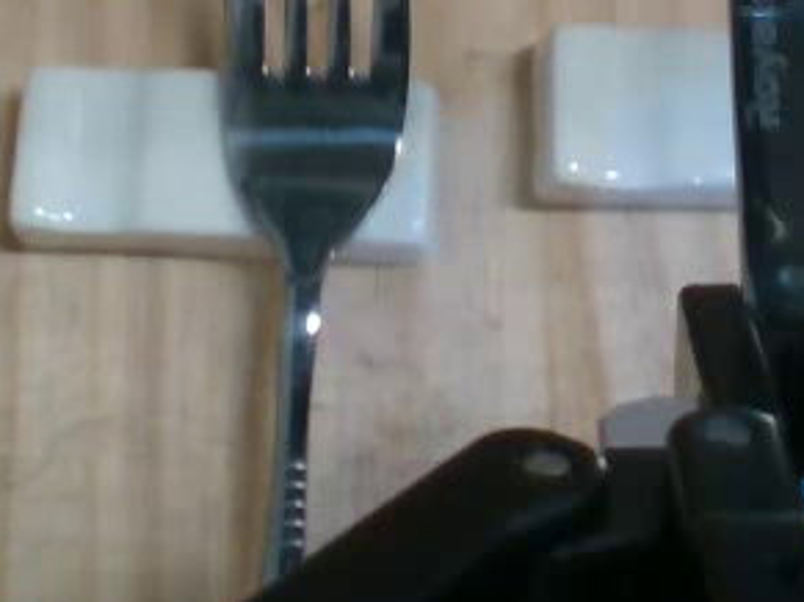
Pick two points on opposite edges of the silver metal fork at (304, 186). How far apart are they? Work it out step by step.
Real size ≈ 2.7 cm
Opposite edges: (231, 183), (383, 190)
Apparent size = √((383 − 231)² + (190 − 183)²) = 152 px
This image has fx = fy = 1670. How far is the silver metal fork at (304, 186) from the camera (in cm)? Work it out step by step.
Depth = focal length × real size / apparent size = 1670 × 2.7 / 152 = 29.7 cm
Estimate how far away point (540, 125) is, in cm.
30.8
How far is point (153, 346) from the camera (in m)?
0.30
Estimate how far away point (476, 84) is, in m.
0.32
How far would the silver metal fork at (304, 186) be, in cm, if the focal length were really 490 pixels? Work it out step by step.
Depth = focal length × real size / apparent size = 490 × 2.7 / 152 = 8.7 cm
